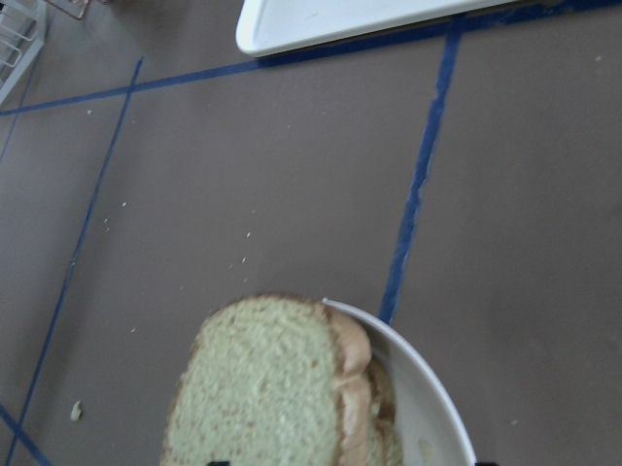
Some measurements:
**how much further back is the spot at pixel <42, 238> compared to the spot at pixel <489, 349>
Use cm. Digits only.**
36.5

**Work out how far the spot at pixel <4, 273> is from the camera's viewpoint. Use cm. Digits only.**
63.1

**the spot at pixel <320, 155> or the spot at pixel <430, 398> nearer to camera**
spot at pixel <430, 398>

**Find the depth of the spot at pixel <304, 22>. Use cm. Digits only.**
36.0

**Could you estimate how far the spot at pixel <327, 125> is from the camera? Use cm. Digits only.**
31.9

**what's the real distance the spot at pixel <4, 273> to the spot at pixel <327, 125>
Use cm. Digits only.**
55.9

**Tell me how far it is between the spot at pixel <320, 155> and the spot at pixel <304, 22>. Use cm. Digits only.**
12.3

